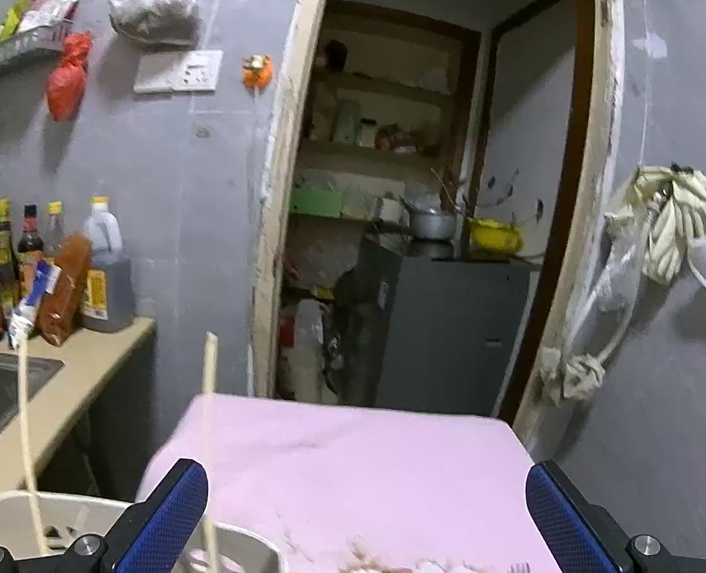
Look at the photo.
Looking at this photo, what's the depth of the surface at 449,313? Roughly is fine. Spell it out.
one hundred twenty-one centimetres
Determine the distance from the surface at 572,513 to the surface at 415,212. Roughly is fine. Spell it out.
one hundred forty-five centimetres
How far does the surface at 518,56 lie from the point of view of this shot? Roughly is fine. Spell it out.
one hundred forty-two centimetres
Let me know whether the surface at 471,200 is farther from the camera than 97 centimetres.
yes
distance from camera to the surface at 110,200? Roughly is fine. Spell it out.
sixty-six centimetres
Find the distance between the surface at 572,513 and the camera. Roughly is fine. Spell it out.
seven centimetres
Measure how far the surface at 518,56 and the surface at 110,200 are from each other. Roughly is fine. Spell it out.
one hundred sixty-seven centimetres
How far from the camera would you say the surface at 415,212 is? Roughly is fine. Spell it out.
one hundred forty-seven centimetres
